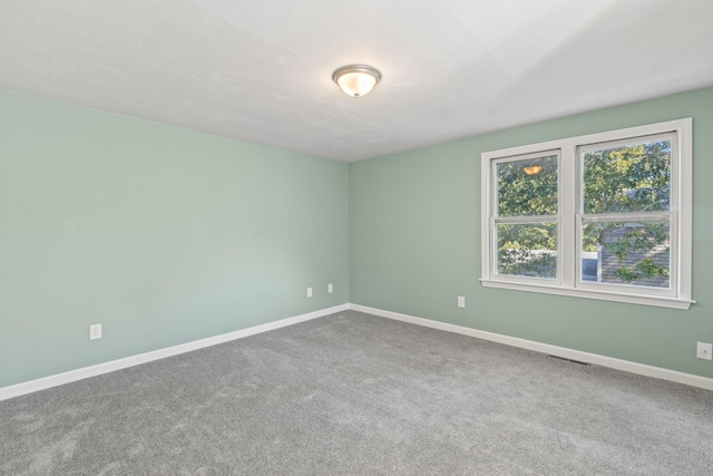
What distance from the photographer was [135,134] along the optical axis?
10.3ft

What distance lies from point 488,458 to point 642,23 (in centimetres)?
249

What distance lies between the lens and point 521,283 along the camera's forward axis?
3.53 metres

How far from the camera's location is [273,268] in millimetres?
4285

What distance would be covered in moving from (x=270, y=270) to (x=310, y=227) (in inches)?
33.6

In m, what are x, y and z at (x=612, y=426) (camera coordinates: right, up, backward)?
(1.62, -1.19, -2.11)

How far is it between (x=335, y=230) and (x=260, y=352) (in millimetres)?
2212

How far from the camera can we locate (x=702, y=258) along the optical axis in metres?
2.61

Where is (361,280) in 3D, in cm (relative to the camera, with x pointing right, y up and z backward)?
(8, -65, -510)

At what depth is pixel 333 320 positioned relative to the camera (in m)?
4.60

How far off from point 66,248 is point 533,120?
4.41 meters

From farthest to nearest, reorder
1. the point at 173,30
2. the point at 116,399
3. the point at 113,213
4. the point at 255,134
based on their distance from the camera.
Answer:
the point at 255,134
the point at 113,213
the point at 116,399
the point at 173,30

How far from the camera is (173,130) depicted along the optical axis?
11.1ft

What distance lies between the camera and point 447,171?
4.09 m

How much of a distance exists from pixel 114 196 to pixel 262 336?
2105 millimetres

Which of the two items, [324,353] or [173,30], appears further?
[324,353]

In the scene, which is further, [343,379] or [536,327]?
[536,327]

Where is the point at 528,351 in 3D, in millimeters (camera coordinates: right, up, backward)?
(1767, -1167, -3414)

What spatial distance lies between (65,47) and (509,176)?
385 cm

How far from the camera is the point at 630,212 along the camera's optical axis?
2.94m

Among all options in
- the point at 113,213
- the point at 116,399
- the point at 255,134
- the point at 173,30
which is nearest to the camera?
the point at 173,30

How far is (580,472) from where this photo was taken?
5.64 ft
